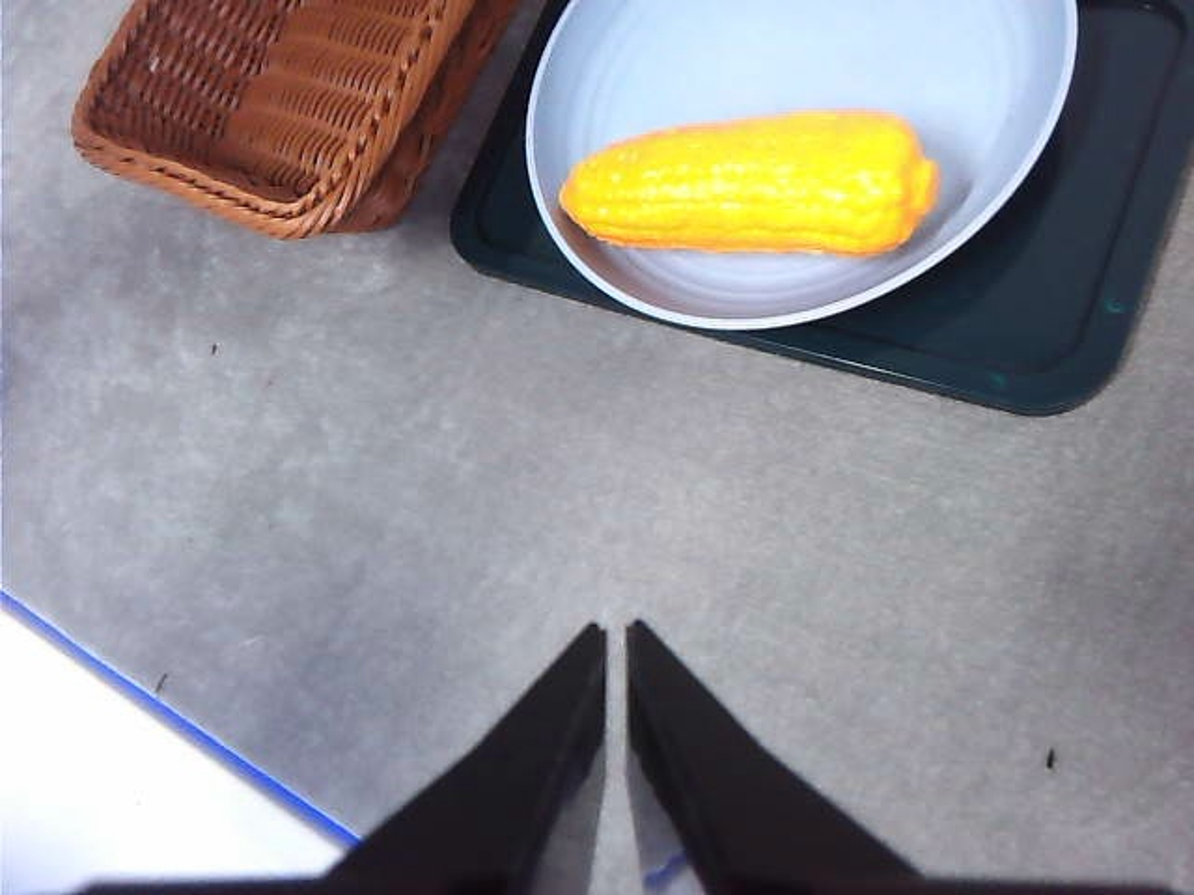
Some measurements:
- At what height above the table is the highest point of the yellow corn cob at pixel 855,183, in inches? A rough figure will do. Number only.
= 2
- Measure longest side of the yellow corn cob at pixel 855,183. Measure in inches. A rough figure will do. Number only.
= 5
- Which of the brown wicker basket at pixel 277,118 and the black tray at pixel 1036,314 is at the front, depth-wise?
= black tray
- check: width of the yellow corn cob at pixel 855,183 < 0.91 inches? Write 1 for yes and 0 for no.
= 0
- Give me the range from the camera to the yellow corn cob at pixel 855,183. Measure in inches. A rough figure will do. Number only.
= 10
